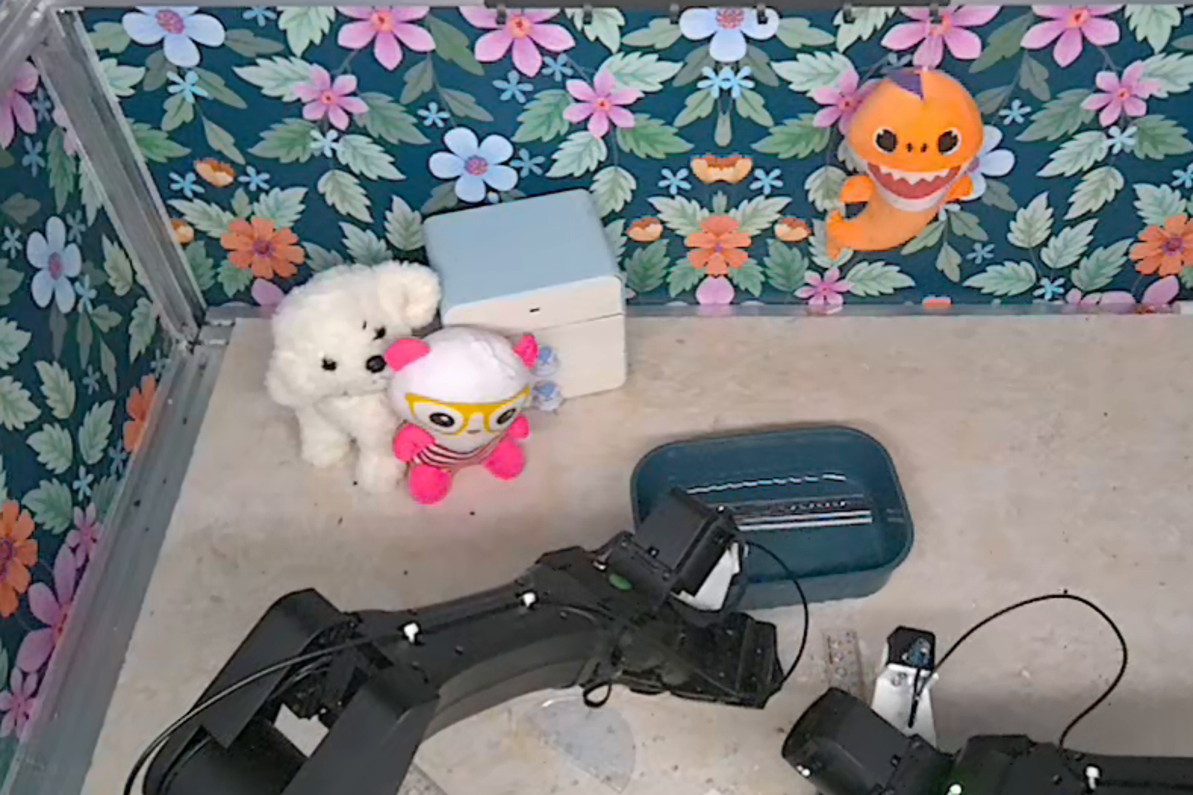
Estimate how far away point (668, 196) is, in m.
1.154
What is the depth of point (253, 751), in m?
0.506
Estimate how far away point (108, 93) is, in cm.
105.2
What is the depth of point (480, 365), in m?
0.957
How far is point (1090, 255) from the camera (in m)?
1.215
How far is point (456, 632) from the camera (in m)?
0.570
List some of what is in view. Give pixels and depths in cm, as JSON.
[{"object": "white fluffy plush dog", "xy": [332, 330], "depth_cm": 94.9}, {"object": "pink white plush doll", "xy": [464, 394], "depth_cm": 95.4}, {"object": "orange shark plush toy", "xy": [916, 134], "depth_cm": 98.3}, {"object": "white blue storage box", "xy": [544, 267], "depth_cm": 104.3}]
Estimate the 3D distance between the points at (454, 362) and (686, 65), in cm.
35.8
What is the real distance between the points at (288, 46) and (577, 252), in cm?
32.2
